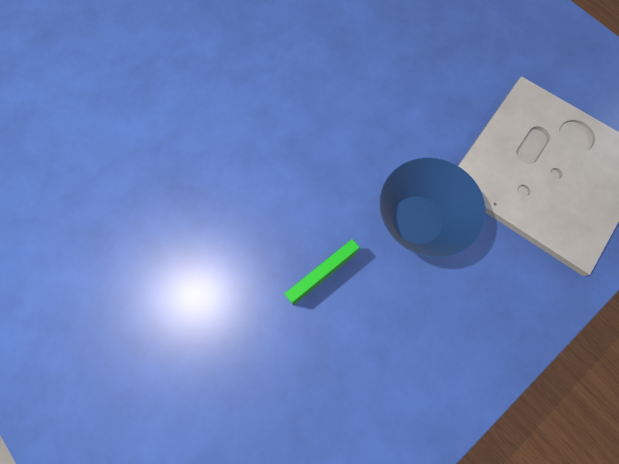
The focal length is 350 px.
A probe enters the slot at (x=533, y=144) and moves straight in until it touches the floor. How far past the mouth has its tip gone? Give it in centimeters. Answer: ~0.7 centimeters
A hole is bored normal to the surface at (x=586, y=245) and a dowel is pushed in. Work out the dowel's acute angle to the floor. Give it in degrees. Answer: ~90°
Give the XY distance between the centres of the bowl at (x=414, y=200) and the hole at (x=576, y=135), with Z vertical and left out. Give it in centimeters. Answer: ~23.8 centimeters
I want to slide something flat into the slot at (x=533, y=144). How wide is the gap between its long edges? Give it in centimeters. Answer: ~2.7 centimeters
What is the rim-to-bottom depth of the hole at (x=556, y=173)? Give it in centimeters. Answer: ~0.5 centimeters
